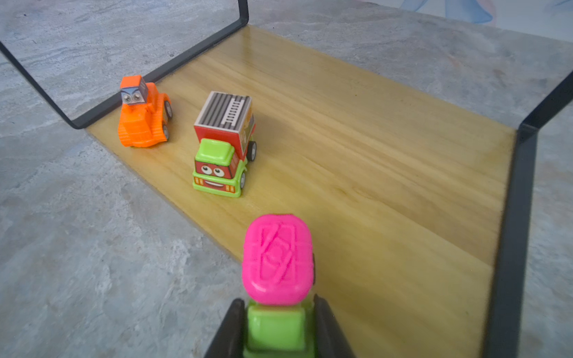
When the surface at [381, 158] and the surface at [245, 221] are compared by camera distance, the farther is the surface at [381, 158].
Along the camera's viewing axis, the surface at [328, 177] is 6.1 inches out.
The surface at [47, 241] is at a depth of 5.4 inches.
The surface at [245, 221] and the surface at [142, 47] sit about 9.7 inches from each other.
